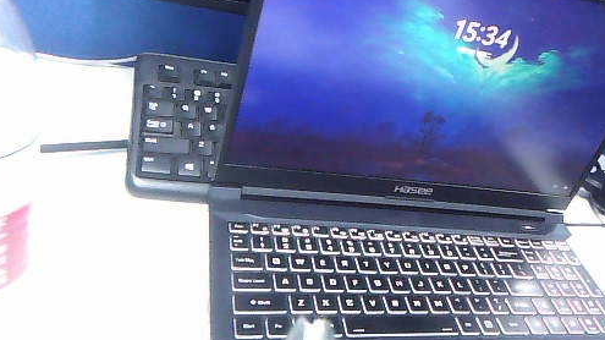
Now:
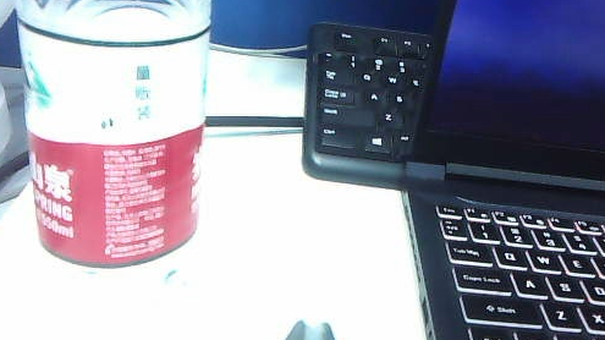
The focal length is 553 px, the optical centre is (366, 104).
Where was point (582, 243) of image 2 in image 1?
[331, 246]
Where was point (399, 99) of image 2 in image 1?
[211, 127]
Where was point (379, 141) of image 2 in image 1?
[191, 166]
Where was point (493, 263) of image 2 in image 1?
[262, 267]
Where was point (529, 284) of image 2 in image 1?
[285, 281]
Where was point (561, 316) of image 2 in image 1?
[301, 303]
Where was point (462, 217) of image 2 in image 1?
[248, 231]
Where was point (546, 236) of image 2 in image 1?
[307, 242]
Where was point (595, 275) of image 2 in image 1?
[333, 270]
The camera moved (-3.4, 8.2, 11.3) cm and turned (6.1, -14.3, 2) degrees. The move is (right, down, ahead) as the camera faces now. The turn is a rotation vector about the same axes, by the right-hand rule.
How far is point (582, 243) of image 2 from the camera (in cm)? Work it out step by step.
In image 1: (331, 246)
Lens distortion: small
With the camera's turn undone = (331, 246) rotated by (-6.1, 14.3, -2) degrees = (478, 313)
Shift in x = 478 - 582 = -104 px
Pixels from centre = 478 - 366 = 112 px
Depth = (focal length · move right - pixels from centre · move ahead) / shift = (553 · (-3.4) - 112 · 11.3) / (-104) = (-1880.2 - 1265.6) / (-104) = -3145.8 / (-104) = 30.2 cm
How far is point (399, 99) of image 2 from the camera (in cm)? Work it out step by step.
In image 1: (211, 127)
Lens distortion: small
With the camera's turn undone = (211, 127) rotated by (-6.1, 14.3, -2) degrees = (354, 188)
Shift in y = 188 - 99 = 89 px
Pixels from centre = 188 - 104 = 84 px
Depth = (focal length · move down - pixels from centre · move ahead) / shift = (553 · 8.2 - 84 · 11.3) / 89 = (4534.6 - 949.2) / 89 = 3585.4 / 89 = 40.3 cm
